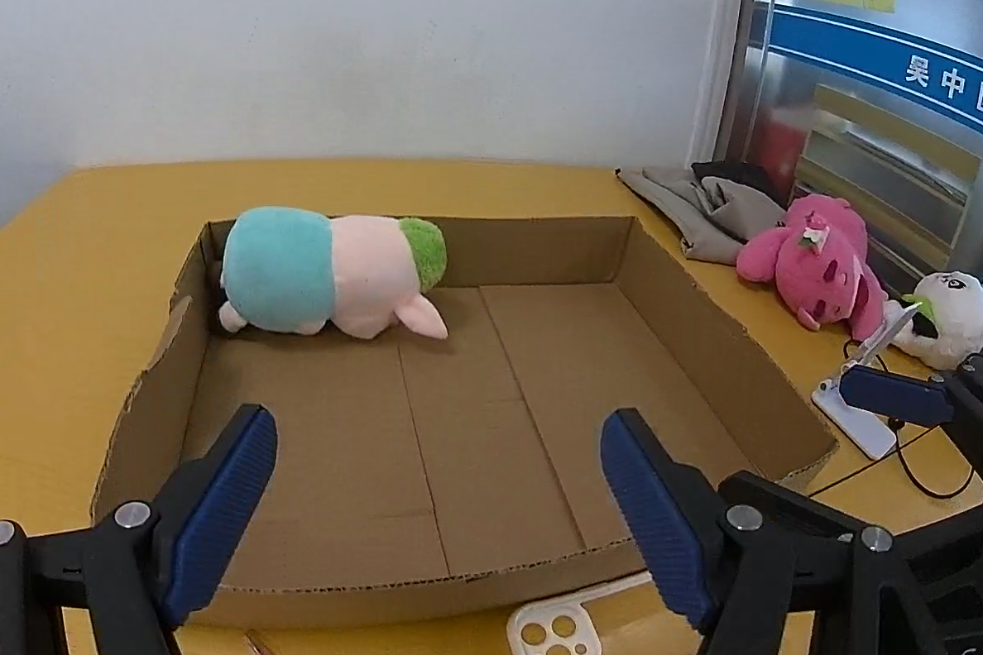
So in this shot, is the plush toy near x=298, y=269 right or left of the pink plush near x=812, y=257? left
Robot gripper fingers open to 20 centimetres: is the plush toy too wide to fit between them? no
Which way along the image's horizontal axis does the pink plush need to go to meet the cardboard box near x=440, y=481? Reply with left or right. left
With the pink plush as the destination, does the cardboard box near x=440, y=481 travel closer to the camera or farther from the camera? farther
The pink plush is the goal: which vertical direction on screen gets the cardboard box near x=440, y=481 there? up
Compared to the cardboard box near x=440, y=481, is the plush toy down or up on screen? up
